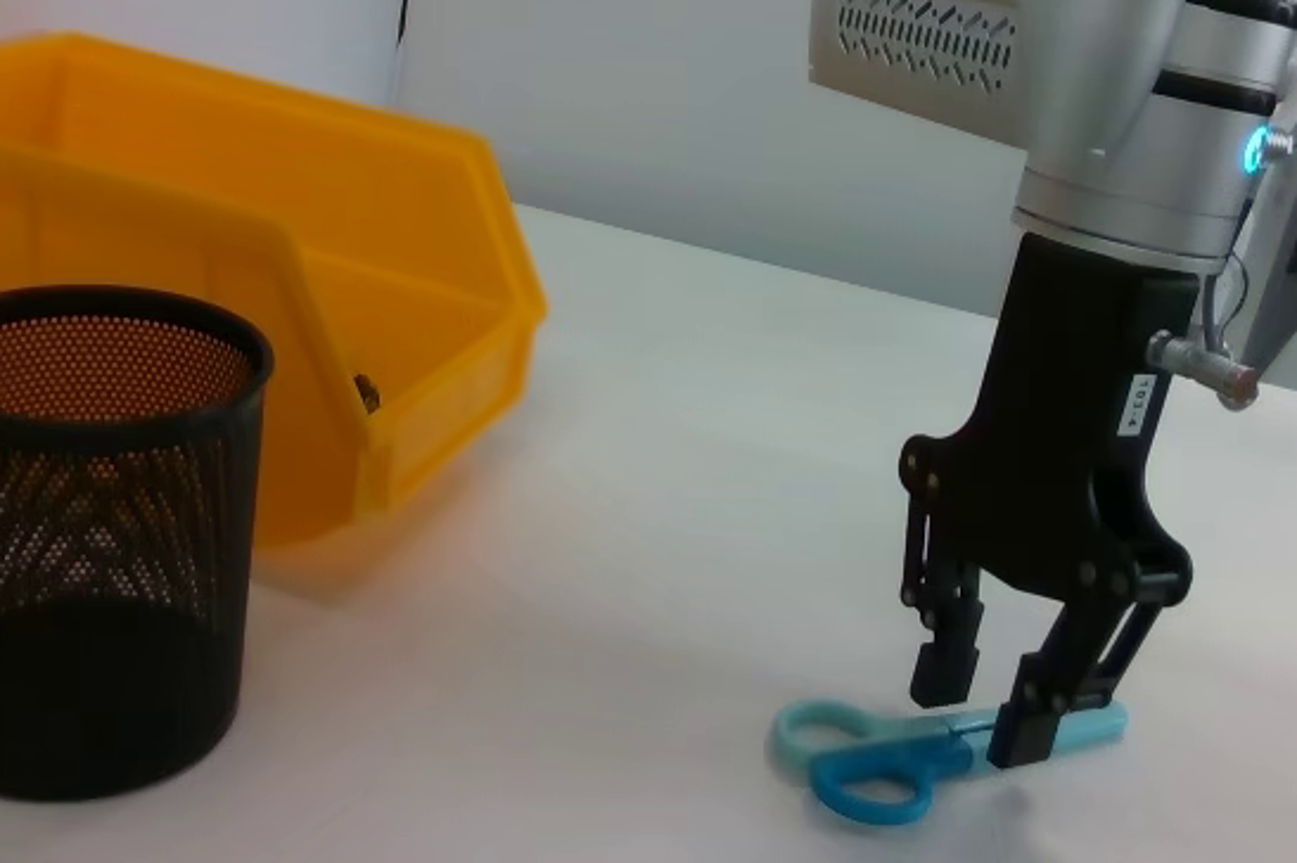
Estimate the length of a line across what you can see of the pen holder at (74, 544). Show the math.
Actual size ≈ 13.0 cm
Edge pixels: (100, 285), (100, 797)
Size in the image = 797 - 285 = 512 px
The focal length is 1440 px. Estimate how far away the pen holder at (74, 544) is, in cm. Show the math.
Distance = focal length * actual size / size in the image = 1440 * 13.0 / 512 = 36.6 cm
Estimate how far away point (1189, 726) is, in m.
0.472
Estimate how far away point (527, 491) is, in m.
0.541
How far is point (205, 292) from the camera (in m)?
0.427
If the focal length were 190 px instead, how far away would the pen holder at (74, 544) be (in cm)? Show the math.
Distance = focal length * actual size / size in the image = 190 * 13.0 / 512 = 4.8 cm
